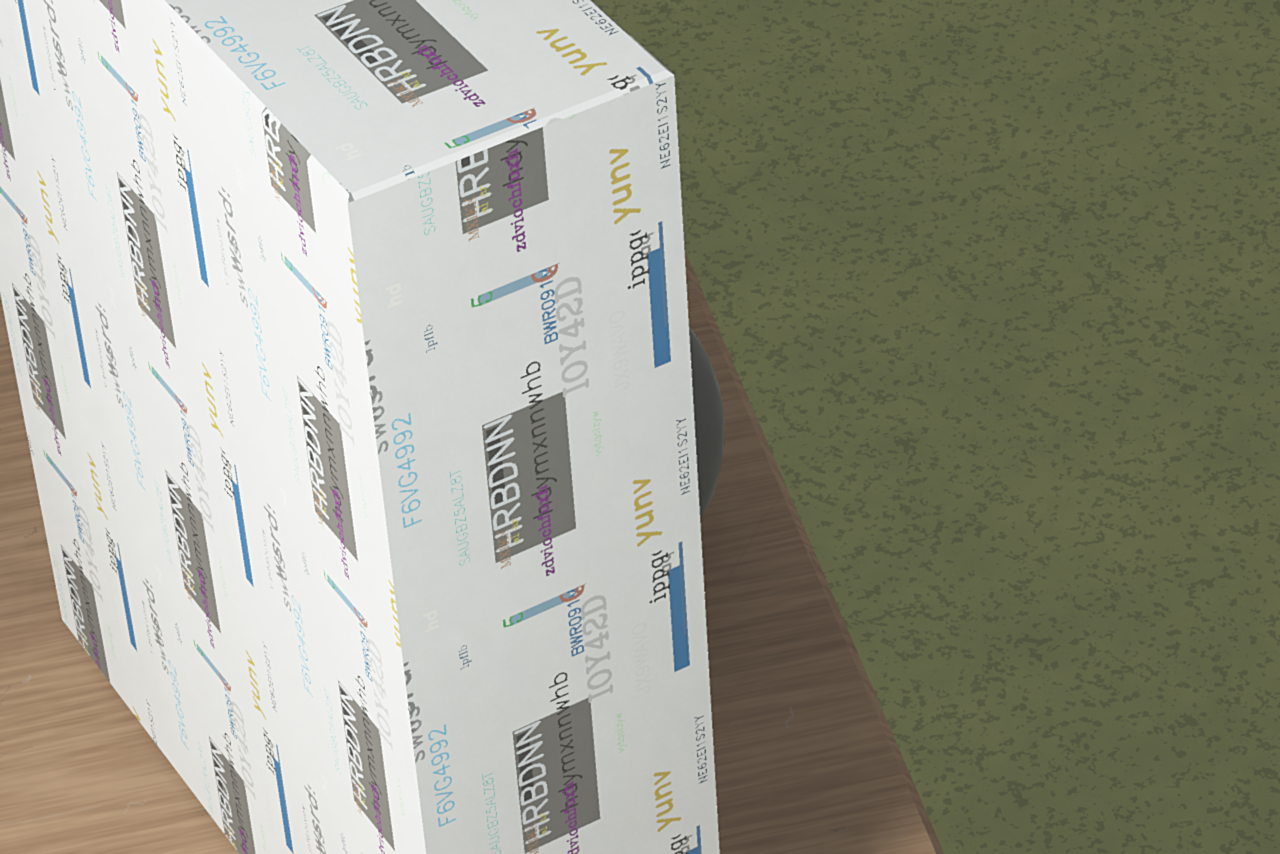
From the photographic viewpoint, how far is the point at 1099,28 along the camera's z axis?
256.4 centimetres

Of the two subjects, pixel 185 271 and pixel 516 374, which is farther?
pixel 185 271

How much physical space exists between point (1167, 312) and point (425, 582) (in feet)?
5.70

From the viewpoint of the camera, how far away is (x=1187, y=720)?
6.904 feet

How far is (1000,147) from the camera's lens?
2477 mm

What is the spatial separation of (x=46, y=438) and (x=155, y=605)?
0.146ft

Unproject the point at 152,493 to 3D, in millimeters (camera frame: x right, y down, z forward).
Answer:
(-85, 12, 742)

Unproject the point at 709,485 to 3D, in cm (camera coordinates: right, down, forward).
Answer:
(1.3, 1.1, 80.9)

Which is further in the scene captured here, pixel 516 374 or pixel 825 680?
pixel 825 680

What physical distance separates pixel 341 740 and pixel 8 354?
229 millimetres

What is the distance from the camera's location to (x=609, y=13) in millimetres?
2604

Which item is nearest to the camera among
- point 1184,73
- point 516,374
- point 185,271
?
point 516,374

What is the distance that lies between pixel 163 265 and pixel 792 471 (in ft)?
5.21

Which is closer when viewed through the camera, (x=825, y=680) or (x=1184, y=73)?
(x=825, y=680)

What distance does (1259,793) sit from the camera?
206.3 cm

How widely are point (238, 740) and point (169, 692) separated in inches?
1.33

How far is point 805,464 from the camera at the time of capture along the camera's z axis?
226.9 centimetres

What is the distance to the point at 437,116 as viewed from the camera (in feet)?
2.00

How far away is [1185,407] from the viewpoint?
7.508 feet

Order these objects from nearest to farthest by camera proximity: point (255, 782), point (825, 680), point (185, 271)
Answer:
point (185, 271) < point (255, 782) < point (825, 680)

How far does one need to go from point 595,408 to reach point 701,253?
177.3cm

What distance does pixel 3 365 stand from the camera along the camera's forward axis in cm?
89.7

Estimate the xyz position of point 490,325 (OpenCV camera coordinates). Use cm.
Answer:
(-2.2, -1.5, 62.4)
